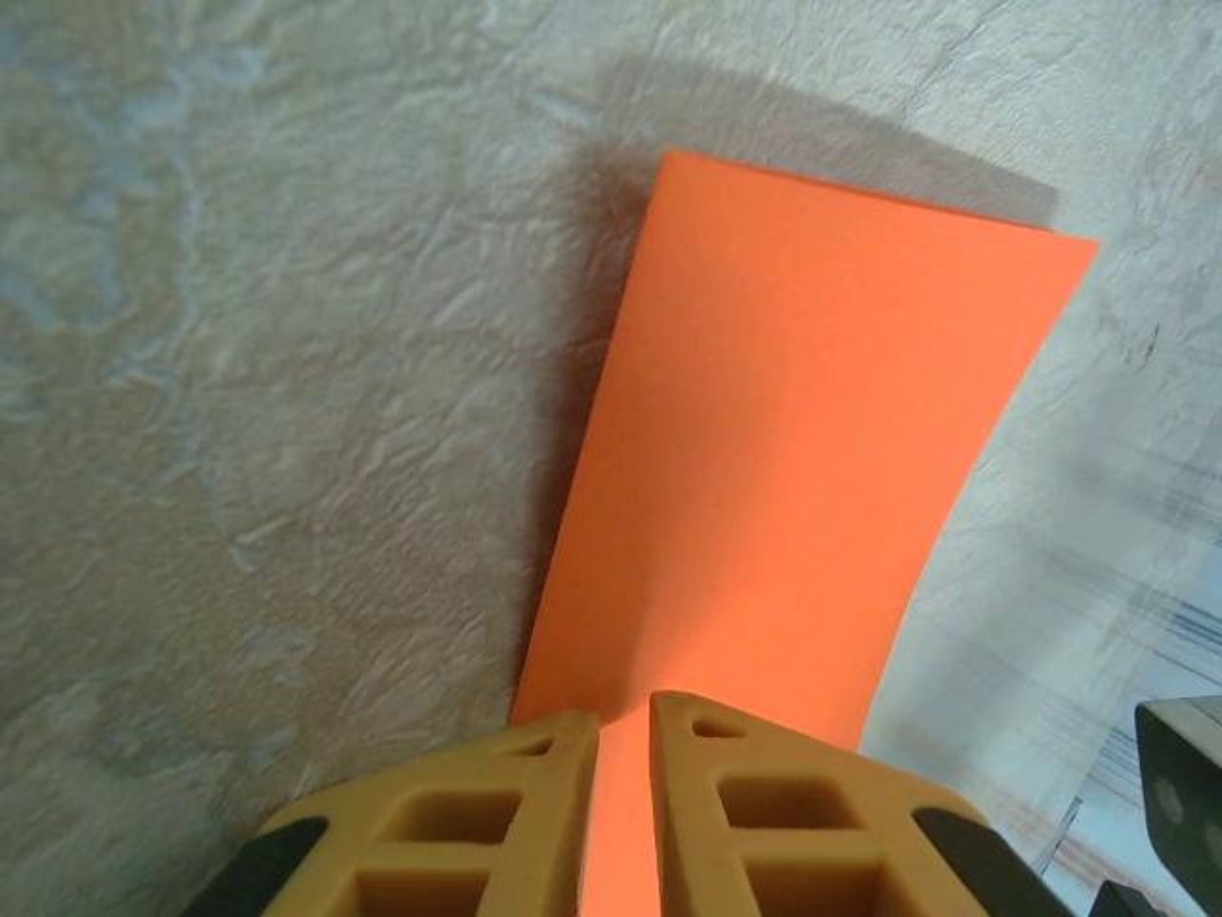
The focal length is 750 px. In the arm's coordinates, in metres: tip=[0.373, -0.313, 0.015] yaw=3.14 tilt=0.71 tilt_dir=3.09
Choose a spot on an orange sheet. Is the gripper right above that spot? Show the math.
Orange sheet: pixel (825, 344)
Where the gripper would land: (609, 725)
Error right in the picture ≈ 0.031 m
Error up in the picture ≈ 0.044 m
Picture right, in the arm's axes = (cos(yaw), sin(yaw)) = (cos(3.14), sin(3.14)) = (-1.000, 0.002)
Picture up, in the arm's axes = (-sin(yaw), cos(yaw)) = (-0.002, -1.000)
Move = error right × picture right + error up × picture up = 0.031 × (-1.000, 0.002) + 0.044 × (-0.002, -1.000) = (-0.031, -0.044) m
Goal = tip + move = (0.373, -0.313) + (-0.031, -0.044) = (0.342, -0.357) m
Length of the move = √((-0.031)² + (-0.044)²) = 0.054 m
Lined up (within 0.02 m)? 0.054 ≥ 0.02, so no
